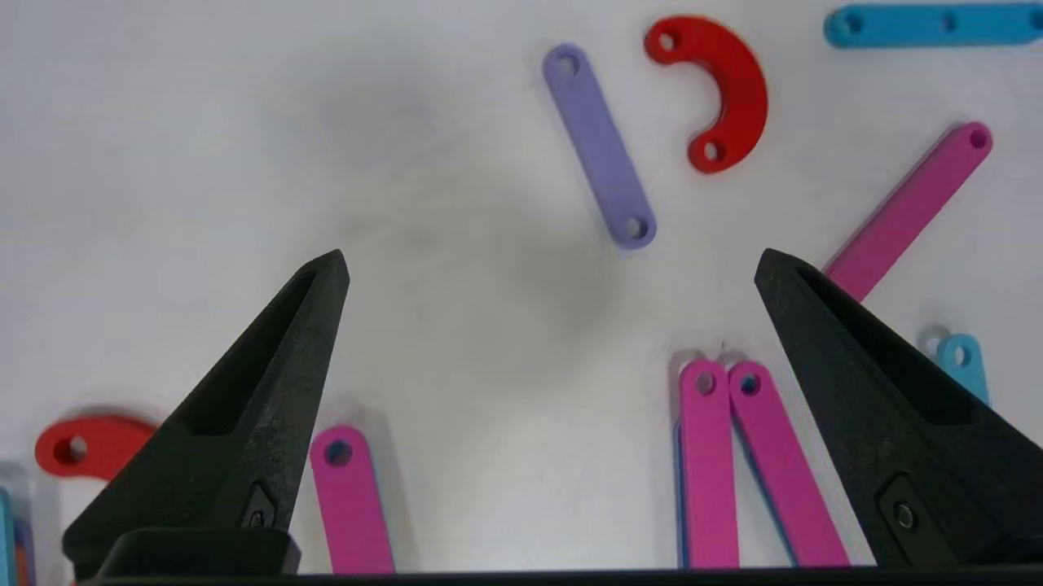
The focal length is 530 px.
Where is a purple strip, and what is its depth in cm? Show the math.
Location: (600, 145)
Edges: (556, 46), (641, 247)
Apparent size = √((641 − 556)² + (247 − 46)²) = 218 px
Physical size ≈ 8.8 cm
Distance = focal length × physical size ÷ apparent size = 530 × 8.8 ÷ 218 = 21.4 cm
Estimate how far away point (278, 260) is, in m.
0.195
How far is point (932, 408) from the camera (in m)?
0.079
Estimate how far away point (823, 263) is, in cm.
23.4
